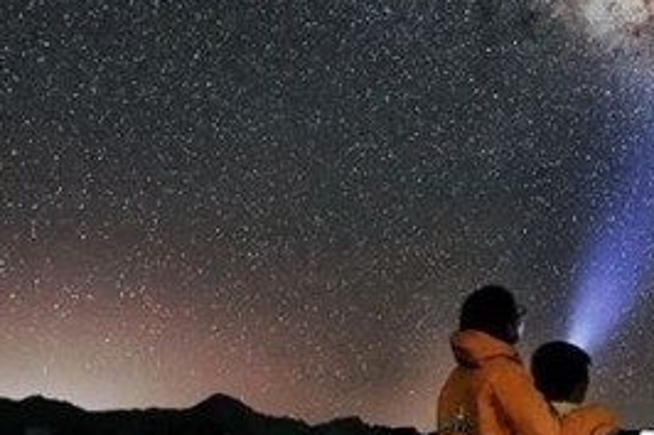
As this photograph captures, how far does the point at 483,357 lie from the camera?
231 cm

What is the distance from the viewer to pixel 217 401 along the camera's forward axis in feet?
118

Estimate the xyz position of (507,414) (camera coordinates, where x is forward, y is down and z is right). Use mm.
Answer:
(2202, 530, 487)

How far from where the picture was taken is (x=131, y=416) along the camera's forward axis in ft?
105

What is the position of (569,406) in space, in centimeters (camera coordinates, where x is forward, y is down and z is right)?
(242, 57, 72)

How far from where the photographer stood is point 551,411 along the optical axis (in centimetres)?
229

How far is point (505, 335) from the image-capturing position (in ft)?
7.78

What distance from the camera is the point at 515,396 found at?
7.20 feet

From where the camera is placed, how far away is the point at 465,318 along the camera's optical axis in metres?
2.42

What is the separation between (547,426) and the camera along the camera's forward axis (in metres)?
2.15

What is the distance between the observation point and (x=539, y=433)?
2.15m
